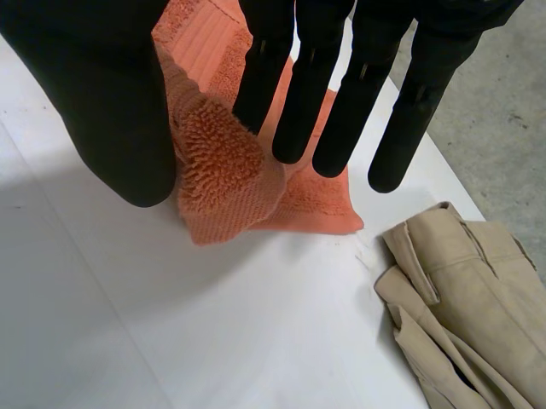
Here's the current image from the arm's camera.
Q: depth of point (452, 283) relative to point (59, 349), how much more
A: 0.09 m
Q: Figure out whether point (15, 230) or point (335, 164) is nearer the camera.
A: point (15, 230)
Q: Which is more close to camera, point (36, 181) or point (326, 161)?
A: point (36, 181)
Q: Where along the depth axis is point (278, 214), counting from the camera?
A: 0.19 m
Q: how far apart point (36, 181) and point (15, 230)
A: 0.02 m
